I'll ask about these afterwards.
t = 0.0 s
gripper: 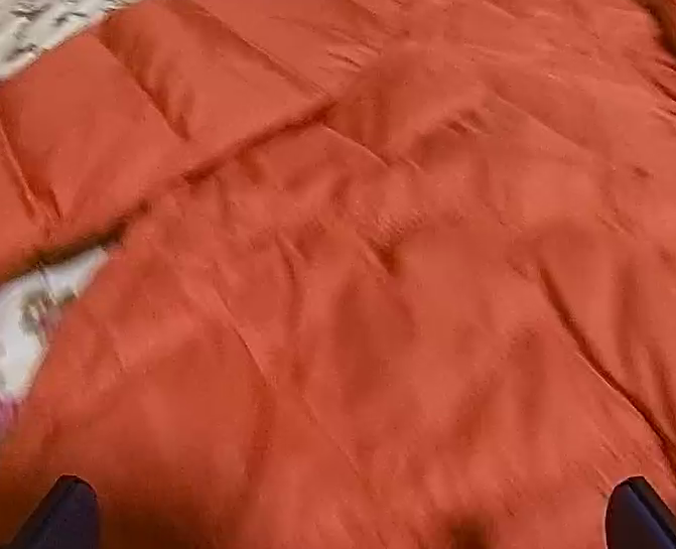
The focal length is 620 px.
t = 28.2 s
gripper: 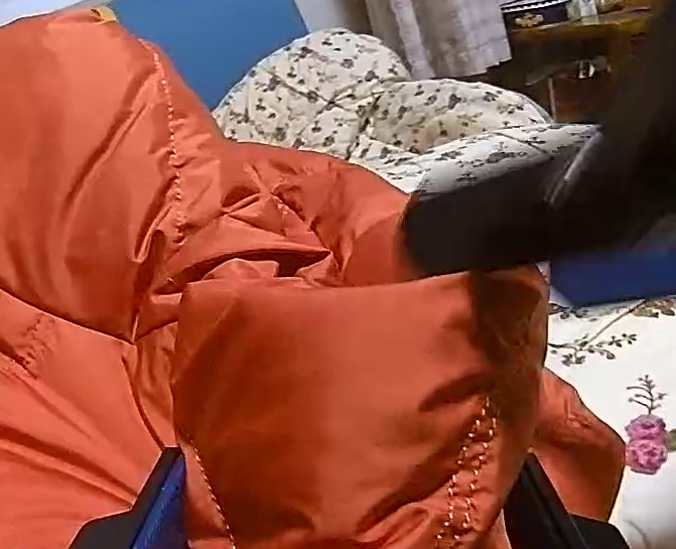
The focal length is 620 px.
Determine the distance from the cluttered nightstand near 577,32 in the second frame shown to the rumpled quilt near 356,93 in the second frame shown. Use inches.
It's about 29.5 inches.
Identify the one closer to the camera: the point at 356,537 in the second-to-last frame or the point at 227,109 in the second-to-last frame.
The point at 356,537 in the second-to-last frame is closer.
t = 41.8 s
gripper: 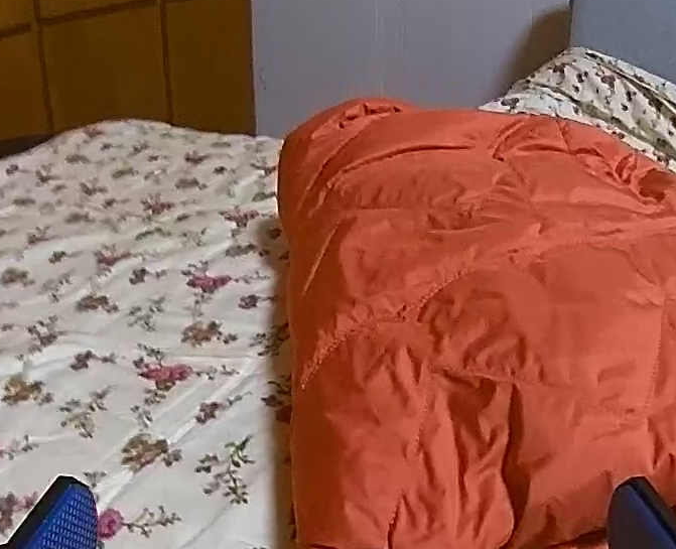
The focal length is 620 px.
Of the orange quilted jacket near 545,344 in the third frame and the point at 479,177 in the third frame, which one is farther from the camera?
The point at 479,177 in the third frame is further.
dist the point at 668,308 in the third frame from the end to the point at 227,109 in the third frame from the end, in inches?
Around 7.6 inches, point to point.
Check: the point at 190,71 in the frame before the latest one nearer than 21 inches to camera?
no
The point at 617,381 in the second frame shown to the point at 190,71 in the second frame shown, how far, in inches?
42.6 inches or so.
